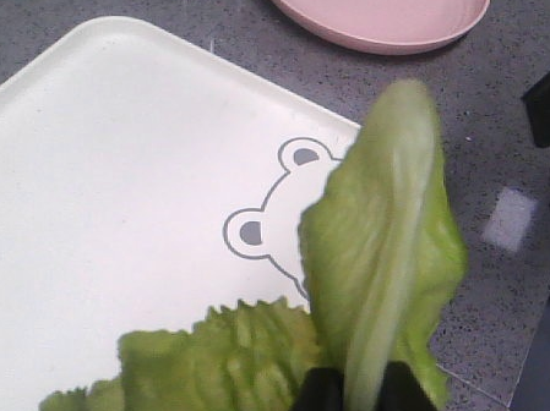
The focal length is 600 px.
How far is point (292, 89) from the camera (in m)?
0.43
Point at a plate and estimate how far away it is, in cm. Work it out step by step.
Location: (376, 20)
Endpoints: (295, 20), (478, 20)
Apparent size = 478 − 295 = 183 px
Real size ≈ 14.2 cm
Distance = focal length × real size / apparent size = 600 × 14.2 / 183 = 46.6 cm
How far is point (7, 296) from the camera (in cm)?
30.6
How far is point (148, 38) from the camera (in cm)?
41.6
